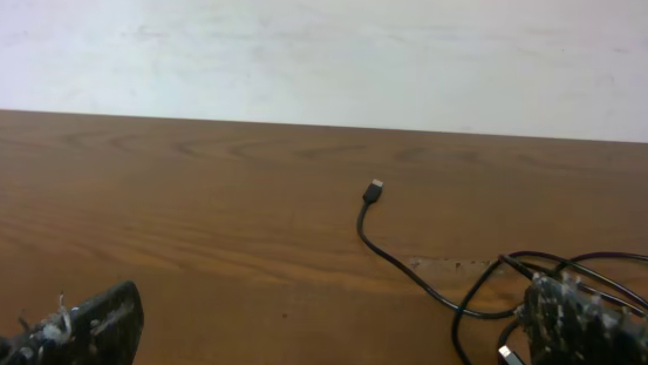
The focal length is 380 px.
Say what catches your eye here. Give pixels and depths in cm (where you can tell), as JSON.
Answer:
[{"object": "plain white wall", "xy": [305, 45], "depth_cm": 55.7}, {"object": "black cable", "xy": [410, 272]}]

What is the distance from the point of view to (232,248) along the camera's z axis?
370 mm

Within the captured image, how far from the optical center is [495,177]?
1.553 feet

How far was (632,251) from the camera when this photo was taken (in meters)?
0.35

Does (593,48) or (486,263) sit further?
(593,48)

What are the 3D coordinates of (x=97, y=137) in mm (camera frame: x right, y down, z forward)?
(-359, -71, 602)

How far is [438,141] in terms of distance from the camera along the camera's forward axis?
56.2 centimetres

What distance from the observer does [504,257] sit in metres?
0.35

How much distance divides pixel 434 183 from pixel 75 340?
1.428 feet

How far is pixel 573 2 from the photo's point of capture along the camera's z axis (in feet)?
1.56

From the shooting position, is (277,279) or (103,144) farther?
(103,144)

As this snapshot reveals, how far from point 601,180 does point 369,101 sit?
12.64 inches

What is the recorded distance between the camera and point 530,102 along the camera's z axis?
1.792 ft

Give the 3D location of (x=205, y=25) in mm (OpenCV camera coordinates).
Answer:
(-177, -235, 569)

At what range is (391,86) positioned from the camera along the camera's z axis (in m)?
0.56

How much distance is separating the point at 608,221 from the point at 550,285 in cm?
39.7

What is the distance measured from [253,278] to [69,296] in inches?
6.16
